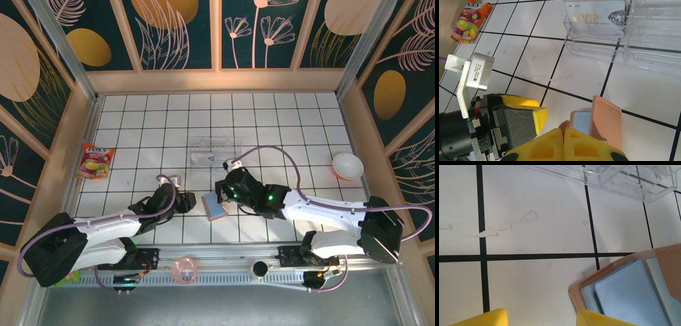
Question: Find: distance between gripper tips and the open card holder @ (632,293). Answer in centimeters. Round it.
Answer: The gap is 7cm.

